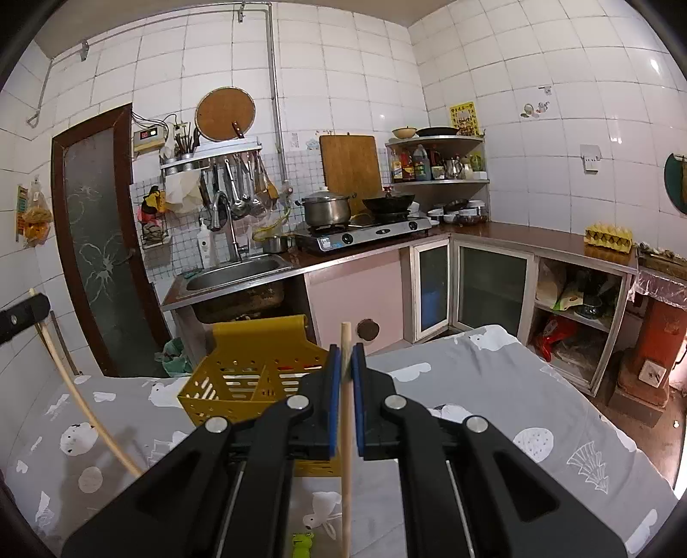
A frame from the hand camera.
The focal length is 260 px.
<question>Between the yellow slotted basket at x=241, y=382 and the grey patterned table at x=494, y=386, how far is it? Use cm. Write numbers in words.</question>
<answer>thirty-four centimetres</answer>
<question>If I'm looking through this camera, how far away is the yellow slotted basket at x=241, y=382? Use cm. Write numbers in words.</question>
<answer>twenty-eight centimetres</answer>
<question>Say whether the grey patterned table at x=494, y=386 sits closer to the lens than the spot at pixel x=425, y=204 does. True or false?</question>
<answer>true</answer>
